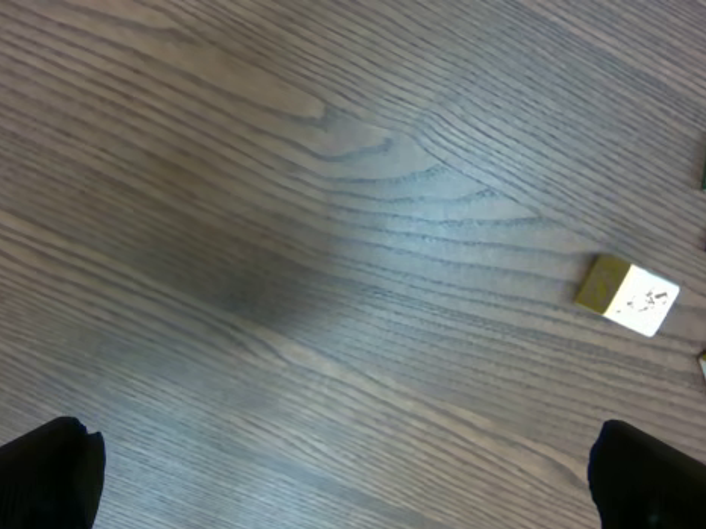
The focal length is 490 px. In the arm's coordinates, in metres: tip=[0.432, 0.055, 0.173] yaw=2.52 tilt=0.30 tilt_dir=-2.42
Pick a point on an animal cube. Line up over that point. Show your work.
Animal cube: pixel (624, 293)
Spot straight below the gripper: (304, 281)
Error right in the picture: about 0.163 m
Error up in the picture: about -0.001 m
Picture right, in the arm's axes = (cos(yaw), sin(yaw)) = (cos(2.52), sin(2.52)) = (-0.813, 0.582)
Picture up, in the arm's axes = (-sin(yaw), cos(yaw)) = (-0.582, -0.813)
Move = error right * picture right + error up * picture up = 0.163 * (-0.813, 0.582) + (-0.001) * (-0.582, -0.813) = (-0.132, 0.096) m
New position = tip + move = (0.432, 0.055) + (-0.132, 0.096) = (0.300, 0.151) m
Distance to move = sqrt((-0.132)^2 + 0.096^2) = 0.163 m
Lined up to begin with (within 0.02 m)? 0.163 >= 0.02, so no
